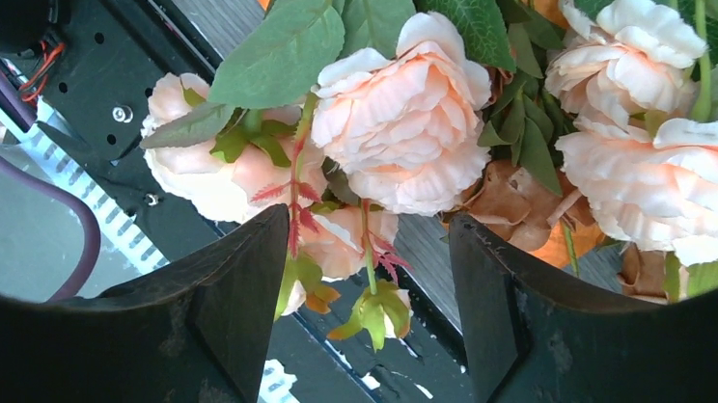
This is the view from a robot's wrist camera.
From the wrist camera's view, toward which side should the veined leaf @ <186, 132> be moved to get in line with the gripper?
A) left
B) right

B) right

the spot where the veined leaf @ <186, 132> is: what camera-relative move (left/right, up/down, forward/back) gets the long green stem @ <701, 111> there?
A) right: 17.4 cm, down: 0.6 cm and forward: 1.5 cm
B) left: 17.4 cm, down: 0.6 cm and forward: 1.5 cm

B) left: 17.4 cm, down: 0.6 cm and forward: 1.5 cm

